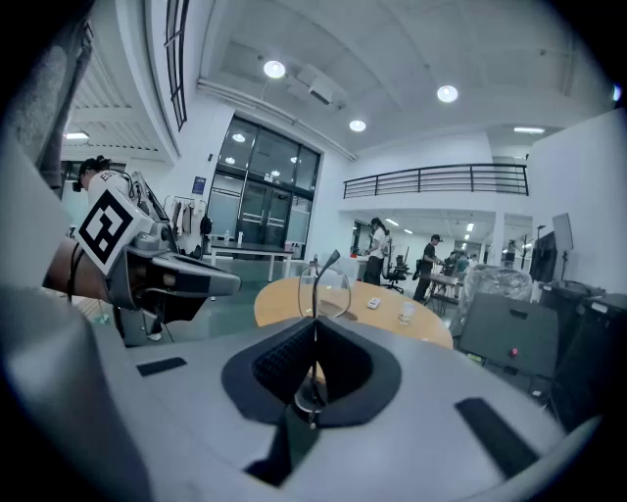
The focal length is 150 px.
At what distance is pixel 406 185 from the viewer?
375.7 cm

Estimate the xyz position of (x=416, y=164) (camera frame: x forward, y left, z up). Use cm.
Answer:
(345.3, -294.3, 235.8)

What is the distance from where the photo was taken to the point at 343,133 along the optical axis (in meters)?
4.426

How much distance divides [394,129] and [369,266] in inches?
169.34

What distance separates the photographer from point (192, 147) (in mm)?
2859

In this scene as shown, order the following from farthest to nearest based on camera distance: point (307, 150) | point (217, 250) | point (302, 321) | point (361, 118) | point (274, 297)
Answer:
point (307, 150), point (361, 118), point (217, 250), point (274, 297), point (302, 321)

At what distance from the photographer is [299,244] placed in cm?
552.8

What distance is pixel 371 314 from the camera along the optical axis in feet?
2.135

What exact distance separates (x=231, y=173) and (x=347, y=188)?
4218 mm

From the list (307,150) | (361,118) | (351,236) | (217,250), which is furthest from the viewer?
(351,236)

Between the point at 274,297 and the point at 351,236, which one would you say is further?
the point at 351,236

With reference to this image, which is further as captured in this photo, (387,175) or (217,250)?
(387,175)

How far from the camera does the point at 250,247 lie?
2095mm

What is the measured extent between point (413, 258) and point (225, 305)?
5.824 metres

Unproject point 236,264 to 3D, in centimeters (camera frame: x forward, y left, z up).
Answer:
(375.9, 214.0, -50.1)

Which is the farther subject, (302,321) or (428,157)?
(428,157)

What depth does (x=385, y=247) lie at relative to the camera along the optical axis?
8.317 feet

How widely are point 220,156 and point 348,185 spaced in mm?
4618

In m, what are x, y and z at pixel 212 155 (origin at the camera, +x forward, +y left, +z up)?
(3.203, 2.817, 2.485)

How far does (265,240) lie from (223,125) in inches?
150.43

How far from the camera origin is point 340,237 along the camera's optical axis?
19.444 feet

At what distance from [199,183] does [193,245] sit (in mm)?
1663

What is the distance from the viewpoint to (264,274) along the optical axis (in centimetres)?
339.5
